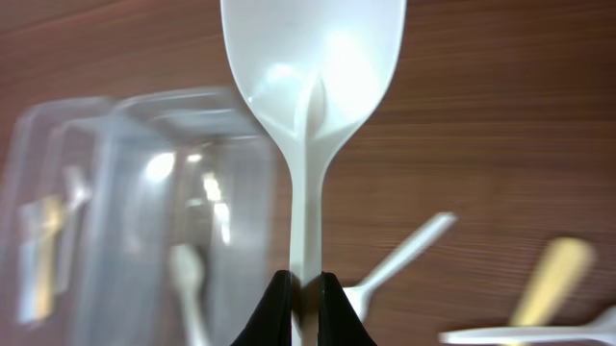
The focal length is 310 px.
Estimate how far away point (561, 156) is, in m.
0.255
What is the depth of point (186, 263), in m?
0.344
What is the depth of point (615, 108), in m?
0.250
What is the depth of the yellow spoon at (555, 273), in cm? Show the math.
Real size ~ 8.2 cm
Edges: (517, 325), (581, 240)
Size in pixels = sqrt((581 - 517)**2 + (325 - 240)**2) = 106 px
Depth = focal length * real size / size in pixels = 310 * 8.2 / 106 = 24.0 cm
